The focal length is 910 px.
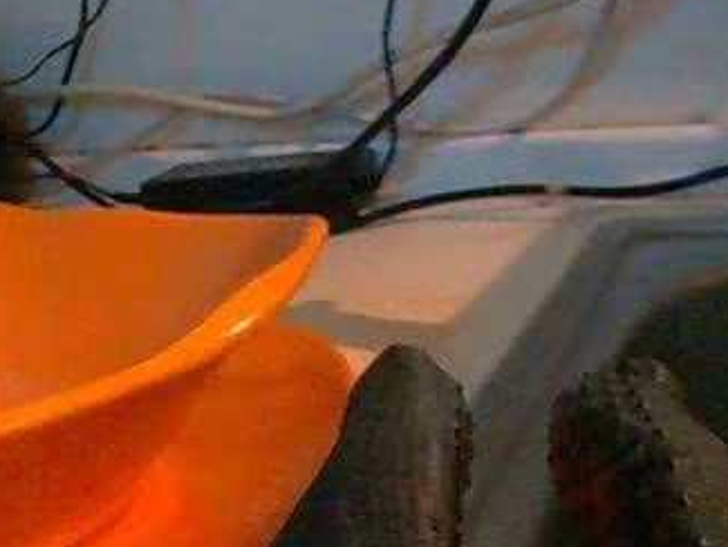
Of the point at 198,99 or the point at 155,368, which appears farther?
the point at 198,99

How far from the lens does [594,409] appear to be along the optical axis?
0.09 m

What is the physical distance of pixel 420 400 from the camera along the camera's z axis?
8.4 centimetres

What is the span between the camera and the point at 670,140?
464mm

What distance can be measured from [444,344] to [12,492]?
185mm

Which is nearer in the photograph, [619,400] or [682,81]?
[619,400]

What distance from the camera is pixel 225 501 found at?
0.706 feet

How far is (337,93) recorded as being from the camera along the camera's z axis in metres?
0.53

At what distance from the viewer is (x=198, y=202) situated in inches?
20.30

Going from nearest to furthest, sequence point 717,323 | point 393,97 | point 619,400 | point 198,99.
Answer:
point 619,400
point 717,323
point 393,97
point 198,99

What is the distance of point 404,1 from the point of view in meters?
0.49

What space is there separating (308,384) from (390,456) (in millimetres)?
184

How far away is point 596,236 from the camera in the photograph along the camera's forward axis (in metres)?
0.41

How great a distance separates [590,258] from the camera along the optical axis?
390 millimetres

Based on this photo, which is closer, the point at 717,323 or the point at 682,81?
the point at 717,323

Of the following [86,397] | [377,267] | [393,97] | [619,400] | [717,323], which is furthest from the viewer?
[393,97]

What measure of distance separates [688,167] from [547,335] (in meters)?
0.20

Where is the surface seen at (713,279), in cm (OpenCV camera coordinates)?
(14.4, 0.2, 35.8)

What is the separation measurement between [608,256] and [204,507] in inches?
9.22

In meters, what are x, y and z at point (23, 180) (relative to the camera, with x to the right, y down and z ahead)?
(-0.228, -0.062, 0.633)

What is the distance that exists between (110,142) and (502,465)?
1.492 ft

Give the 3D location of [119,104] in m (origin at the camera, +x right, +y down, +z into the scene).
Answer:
(-0.155, -0.108, 0.602)

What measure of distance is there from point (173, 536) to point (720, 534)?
0.531ft
